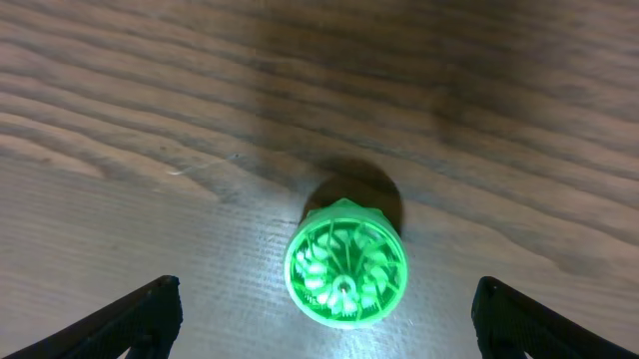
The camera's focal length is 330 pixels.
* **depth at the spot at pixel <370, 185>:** 148 millimetres
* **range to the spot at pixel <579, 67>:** 131 millimetres
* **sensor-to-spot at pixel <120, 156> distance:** 157 millimetres
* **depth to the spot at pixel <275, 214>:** 155 millimetres
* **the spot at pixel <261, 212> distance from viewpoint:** 156 millimetres
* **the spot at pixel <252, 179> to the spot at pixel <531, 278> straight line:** 139 millimetres
